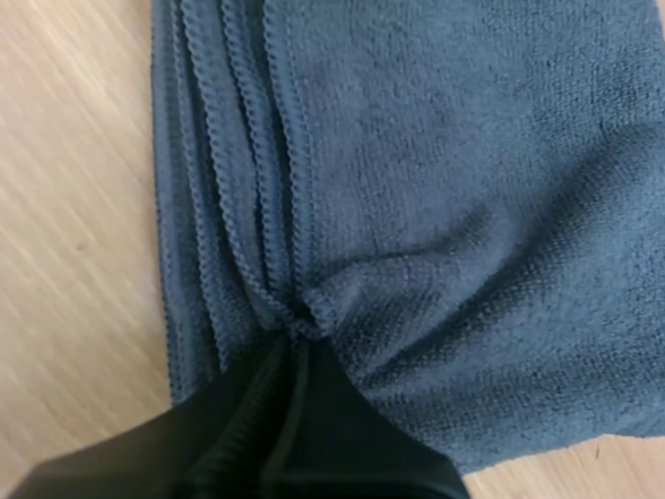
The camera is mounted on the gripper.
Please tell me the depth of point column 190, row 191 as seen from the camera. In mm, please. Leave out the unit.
110

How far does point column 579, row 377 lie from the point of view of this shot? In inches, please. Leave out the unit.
5.2

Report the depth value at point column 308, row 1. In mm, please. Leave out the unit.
120

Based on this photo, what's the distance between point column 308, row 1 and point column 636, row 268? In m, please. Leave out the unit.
0.132

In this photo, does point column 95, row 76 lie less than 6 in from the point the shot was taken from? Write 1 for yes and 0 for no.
1

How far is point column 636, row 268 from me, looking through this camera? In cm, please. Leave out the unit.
14.1

